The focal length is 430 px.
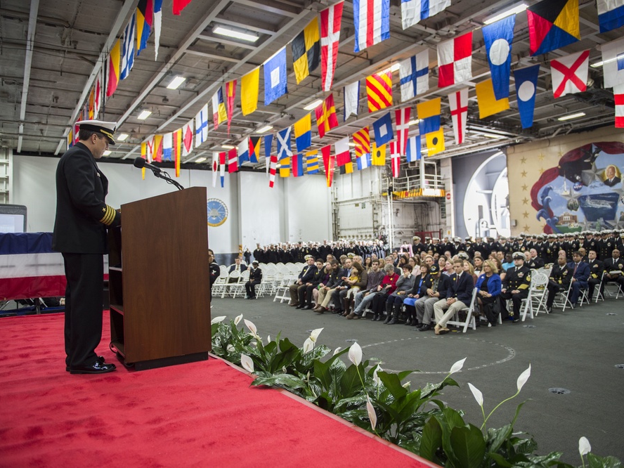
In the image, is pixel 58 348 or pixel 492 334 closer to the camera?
pixel 58 348

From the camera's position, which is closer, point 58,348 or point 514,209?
point 58,348

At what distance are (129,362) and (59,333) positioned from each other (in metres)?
2.15

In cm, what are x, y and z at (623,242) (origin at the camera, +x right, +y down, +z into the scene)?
(922, 24, 1241)

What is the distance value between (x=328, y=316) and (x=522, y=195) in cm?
1511

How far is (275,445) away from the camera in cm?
156

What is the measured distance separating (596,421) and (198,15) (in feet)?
32.0

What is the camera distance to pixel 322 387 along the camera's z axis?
2.38m

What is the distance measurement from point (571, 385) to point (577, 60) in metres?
6.43

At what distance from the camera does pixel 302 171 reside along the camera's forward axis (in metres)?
16.0

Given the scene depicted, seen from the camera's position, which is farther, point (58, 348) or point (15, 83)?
point (15, 83)

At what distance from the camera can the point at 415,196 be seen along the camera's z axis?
80.5 ft

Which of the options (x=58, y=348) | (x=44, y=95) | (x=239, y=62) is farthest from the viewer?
(x=44, y=95)

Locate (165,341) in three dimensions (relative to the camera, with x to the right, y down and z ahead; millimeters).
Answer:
(-901, 664, 2686)

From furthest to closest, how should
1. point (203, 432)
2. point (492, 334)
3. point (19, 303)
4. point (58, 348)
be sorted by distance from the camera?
point (19, 303)
point (492, 334)
point (58, 348)
point (203, 432)

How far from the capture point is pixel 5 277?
6193 millimetres

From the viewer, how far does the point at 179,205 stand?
276 cm

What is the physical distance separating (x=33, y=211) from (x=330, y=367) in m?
22.5

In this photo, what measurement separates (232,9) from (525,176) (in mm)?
16313

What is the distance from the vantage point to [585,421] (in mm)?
3128

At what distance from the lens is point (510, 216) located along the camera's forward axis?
21.0 metres

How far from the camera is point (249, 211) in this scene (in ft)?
85.4

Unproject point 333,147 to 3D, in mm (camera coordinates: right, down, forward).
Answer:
(1163, -4612, 23020)
